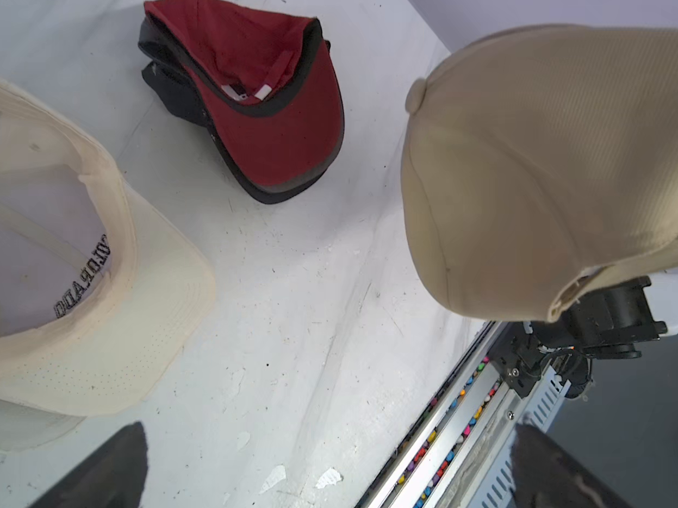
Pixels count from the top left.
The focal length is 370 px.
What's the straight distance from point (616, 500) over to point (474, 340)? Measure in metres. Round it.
0.45 m
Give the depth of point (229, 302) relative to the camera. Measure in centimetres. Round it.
40 cm
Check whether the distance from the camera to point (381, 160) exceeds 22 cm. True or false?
True
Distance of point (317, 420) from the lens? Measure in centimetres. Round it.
40 cm
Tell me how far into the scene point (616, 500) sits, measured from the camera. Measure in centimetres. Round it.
7 cm
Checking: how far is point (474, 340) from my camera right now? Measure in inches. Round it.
20 in
